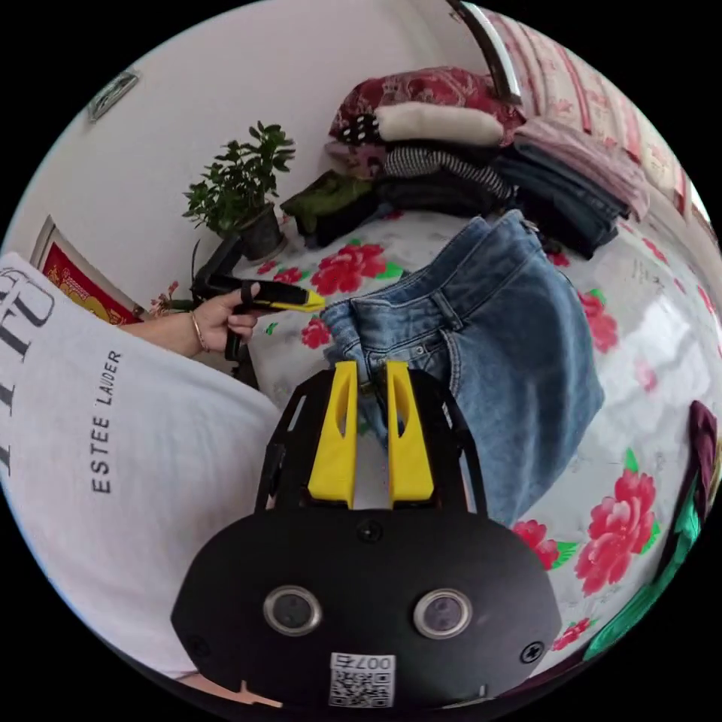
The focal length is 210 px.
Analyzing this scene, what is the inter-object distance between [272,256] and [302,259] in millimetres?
243

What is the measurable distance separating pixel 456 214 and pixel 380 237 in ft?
1.03

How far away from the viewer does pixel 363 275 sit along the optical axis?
61.2 cm

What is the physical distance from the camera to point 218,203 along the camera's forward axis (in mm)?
534

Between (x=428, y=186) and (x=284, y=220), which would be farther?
(x=284, y=220)

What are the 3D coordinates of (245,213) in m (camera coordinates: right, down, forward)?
(-0.524, -0.695, 0.702)

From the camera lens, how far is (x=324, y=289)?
64.3 centimetres

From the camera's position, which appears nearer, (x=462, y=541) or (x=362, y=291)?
(x=462, y=541)

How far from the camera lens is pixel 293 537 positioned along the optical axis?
0.140ft

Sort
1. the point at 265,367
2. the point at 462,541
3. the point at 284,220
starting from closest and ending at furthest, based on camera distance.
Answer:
the point at 462,541, the point at 265,367, the point at 284,220

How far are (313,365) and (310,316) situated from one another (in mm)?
180

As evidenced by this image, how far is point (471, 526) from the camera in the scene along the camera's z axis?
1.69 inches

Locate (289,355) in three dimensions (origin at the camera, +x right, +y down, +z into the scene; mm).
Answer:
(-198, -37, 544)

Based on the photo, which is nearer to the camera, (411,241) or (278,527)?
(278,527)

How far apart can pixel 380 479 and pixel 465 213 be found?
2.929ft

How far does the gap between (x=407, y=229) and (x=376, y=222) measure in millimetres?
171

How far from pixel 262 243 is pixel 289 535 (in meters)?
1.10

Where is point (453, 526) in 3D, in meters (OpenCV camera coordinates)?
(0.024, 0.042, 0.044)

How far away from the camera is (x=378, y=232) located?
2.352 feet

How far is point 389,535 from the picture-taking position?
0.04m

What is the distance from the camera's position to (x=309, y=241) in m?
0.77

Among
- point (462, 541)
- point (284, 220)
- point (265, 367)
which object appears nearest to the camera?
point (462, 541)

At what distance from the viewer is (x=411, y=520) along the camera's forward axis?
46 mm
